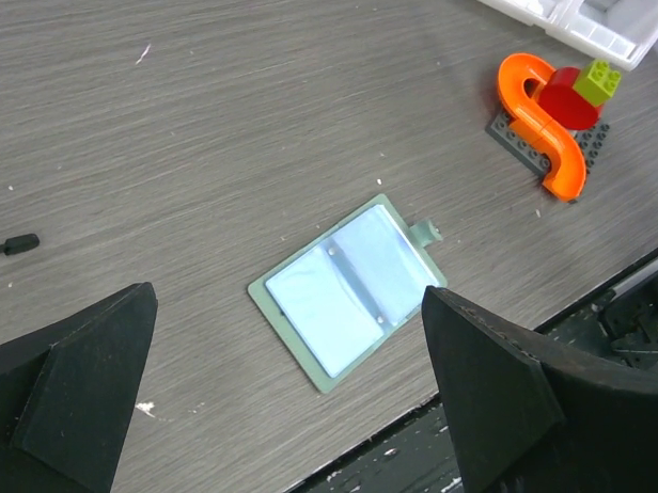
For alignment with the orange S-shape, what lateral step should the arm take? No need to be exact. Answer: right by 26 cm
Tool tip moves 20 cm along its heading. Still short of the orange S-shape afterwards? Write 1 for yes and 0 for no. Answer: 1
